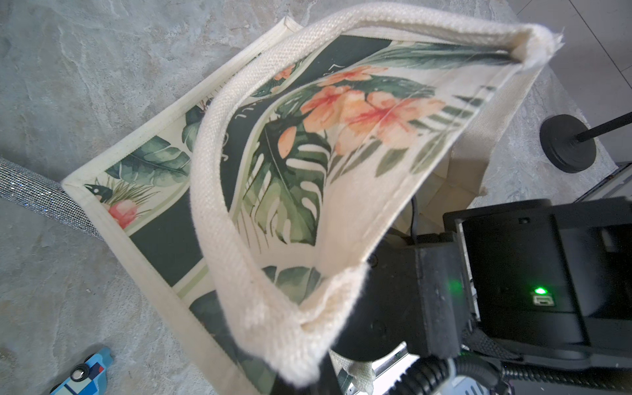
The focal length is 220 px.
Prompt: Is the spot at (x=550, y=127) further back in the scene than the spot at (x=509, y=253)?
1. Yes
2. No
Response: 1

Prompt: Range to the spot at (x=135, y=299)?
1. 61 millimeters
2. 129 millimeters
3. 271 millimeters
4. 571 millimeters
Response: 3

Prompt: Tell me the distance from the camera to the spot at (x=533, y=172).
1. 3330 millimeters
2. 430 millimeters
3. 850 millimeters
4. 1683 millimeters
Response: 2

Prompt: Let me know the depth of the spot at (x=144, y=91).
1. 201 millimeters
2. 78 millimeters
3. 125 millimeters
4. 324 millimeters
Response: 4

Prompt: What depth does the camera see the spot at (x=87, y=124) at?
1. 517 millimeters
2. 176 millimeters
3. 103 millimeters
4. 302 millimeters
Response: 4

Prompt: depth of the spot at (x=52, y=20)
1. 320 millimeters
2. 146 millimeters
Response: 1

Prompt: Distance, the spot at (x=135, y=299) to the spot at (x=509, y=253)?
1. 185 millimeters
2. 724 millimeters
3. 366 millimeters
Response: 3

